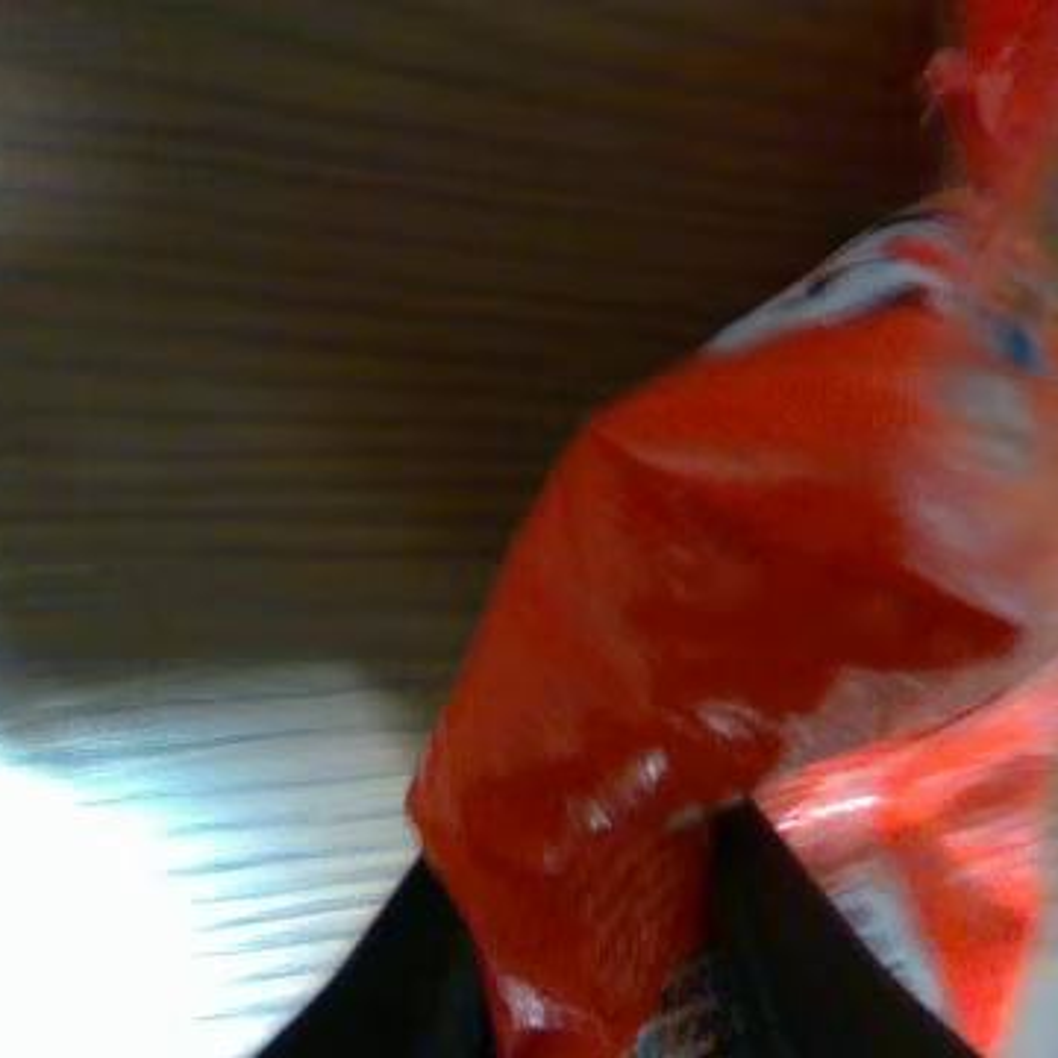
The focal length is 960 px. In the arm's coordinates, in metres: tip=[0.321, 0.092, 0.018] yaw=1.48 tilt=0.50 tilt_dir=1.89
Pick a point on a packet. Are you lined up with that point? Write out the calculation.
Packet: at (803, 627)
Spot straight below the gripper: (580, 875)
Gap right in the picture ≈ 0.022 m
Gap up in the picture ≈ 0.024 m
Picture right, in the arm's axes = (cos(yaw), sin(yaw)) = (cos(1.48), sin(1.48)) = (0.091, 0.996)
Picture up, in the arm's axes = (-sin(yaw), cos(yaw)) = (-0.996, 0.091)
Move = gap right × picture right + gap up × picture up = 0.022 × (0.091, 0.996) + 0.024 × (-0.996, 0.091) = (-0.022, 0.024) m
Target = tip + move = (0.321, 0.092) + (-0.022, 0.024) = (0.299, 0.116) m
Length of the move = √((-0.022)² + 0.024²) = 0.033 m
Lined up (within 0.02 m)? 0.033 ≥ 0.02, so no
